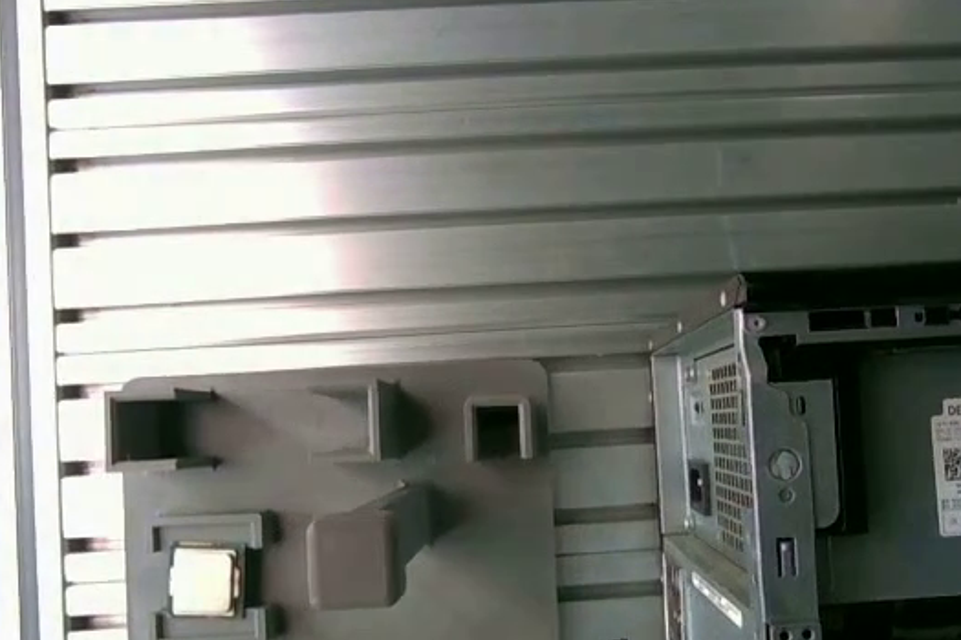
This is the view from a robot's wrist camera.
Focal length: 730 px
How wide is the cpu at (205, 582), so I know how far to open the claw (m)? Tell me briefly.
The cpu at (205, 582) is roughly 0.035m across.

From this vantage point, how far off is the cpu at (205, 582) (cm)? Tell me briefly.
Relative to the camera, the cpu at (205, 582) sits at a depth of 35.4cm.

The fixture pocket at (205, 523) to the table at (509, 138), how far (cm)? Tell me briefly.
Measured in 3D, the distance from the fixture pocket at (205, 523) to the table at (509, 138) is 25.2cm.

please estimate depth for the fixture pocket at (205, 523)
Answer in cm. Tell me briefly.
From where the picture was taken, the fixture pocket at (205, 523) is about 35.8cm away.

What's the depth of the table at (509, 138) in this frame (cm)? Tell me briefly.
Relative to the camera, the table at (509, 138) sits at a depth of 38.5cm.

